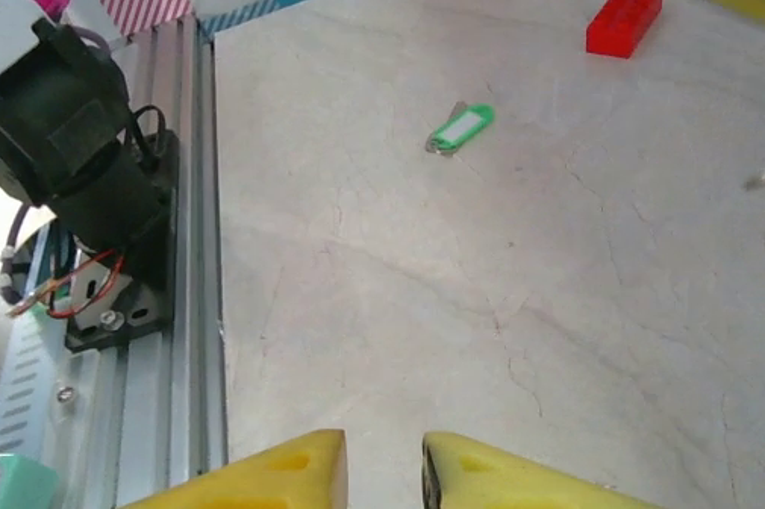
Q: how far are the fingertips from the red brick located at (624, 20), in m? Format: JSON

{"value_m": 0.405}

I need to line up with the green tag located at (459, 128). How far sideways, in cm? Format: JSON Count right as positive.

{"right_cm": 5.4}

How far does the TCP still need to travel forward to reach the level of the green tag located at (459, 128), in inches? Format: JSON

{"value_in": 13.1}

